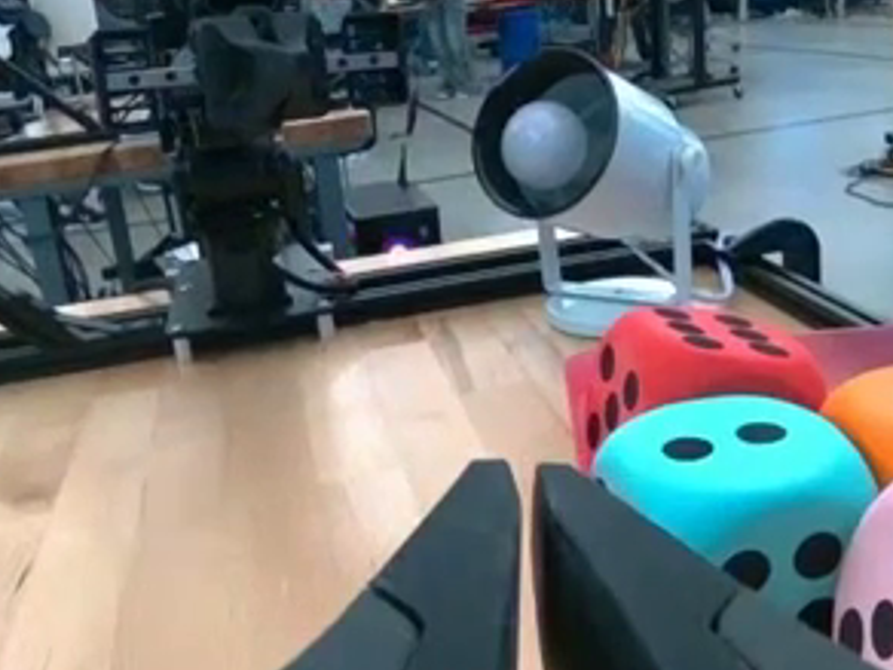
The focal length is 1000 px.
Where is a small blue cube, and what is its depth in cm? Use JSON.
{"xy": [738, 469], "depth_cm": 32.0}
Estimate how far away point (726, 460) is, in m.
0.327
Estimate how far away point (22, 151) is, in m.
1.920
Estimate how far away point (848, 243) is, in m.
3.451
